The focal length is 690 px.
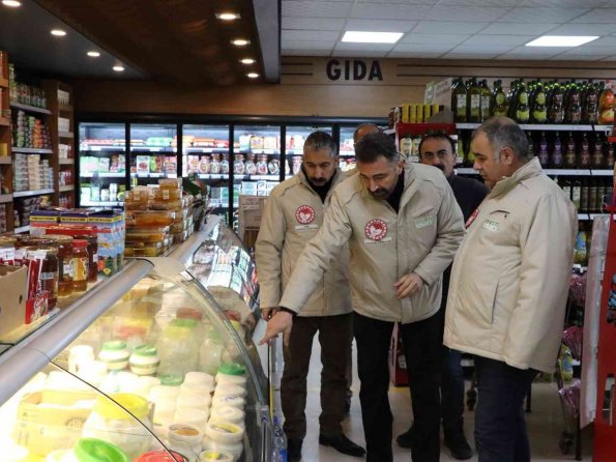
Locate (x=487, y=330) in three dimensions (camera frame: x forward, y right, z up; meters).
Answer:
(2.78, 0.72, -0.40)

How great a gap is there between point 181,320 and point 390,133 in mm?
3676

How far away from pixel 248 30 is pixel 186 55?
1387 mm

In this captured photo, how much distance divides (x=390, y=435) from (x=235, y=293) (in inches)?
40.8

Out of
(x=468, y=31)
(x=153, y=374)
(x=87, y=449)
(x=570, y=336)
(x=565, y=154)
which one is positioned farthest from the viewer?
(x=468, y=31)

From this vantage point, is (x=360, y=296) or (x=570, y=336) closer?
(x=360, y=296)

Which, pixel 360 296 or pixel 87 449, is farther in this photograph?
pixel 360 296

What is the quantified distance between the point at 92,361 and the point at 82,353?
0.06 m

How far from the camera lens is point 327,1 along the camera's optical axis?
6567 mm

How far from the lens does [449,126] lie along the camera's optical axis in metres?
5.11

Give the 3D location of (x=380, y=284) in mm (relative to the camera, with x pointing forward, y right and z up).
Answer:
(3147, 329, -242)

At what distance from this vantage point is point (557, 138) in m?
5.50

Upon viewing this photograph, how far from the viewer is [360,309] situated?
10.6 ft

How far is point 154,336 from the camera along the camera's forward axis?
2.58m

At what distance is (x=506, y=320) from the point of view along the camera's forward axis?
2.75 metres

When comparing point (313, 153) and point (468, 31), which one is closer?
point (313, 153)

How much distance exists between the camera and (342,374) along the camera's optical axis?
12.6 ft

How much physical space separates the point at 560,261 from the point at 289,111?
24.1 feet

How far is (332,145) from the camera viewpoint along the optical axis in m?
3.61

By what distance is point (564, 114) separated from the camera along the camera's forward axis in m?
5.48

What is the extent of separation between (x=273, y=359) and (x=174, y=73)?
16.9 feet

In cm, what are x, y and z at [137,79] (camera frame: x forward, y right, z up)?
(939, -231, 205)

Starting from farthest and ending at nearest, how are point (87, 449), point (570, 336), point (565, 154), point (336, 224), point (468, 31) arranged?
point (468, 31) > point (565, 154) > point (570, 336) > point (336, 224) > point (87, 449)
